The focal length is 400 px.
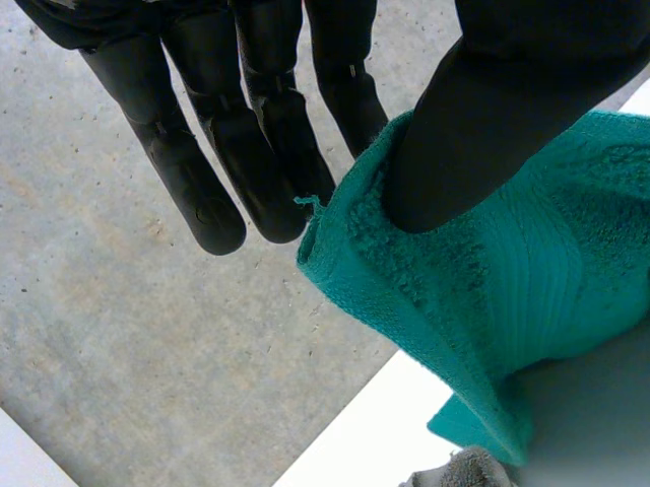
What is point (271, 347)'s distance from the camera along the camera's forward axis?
0.63m

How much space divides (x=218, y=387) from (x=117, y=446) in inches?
6.52

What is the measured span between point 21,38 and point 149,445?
65.9 centimetres

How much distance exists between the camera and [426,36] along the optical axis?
2.385ft

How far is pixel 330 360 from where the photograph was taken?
2.096 ft

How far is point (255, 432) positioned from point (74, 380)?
278 mm

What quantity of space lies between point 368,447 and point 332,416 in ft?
0.48

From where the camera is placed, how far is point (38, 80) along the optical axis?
0.62 m

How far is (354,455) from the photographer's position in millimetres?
499

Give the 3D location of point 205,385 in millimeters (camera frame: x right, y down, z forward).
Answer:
(-184, 212, 608)

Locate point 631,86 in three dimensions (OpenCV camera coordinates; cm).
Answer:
(59.8, -31.5, 77.5)

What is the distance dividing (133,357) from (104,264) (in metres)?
0.15

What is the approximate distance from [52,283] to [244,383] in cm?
32.4

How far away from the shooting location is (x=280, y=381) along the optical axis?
0.62 metres

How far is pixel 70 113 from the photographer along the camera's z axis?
0.62 meters

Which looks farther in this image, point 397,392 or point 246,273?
point 246,273

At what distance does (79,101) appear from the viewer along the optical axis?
2.042 ft

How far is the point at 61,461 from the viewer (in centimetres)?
56.9

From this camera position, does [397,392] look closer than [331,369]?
Yes

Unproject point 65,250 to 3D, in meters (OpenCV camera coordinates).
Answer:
(-0.394, 0.005, 0.598)
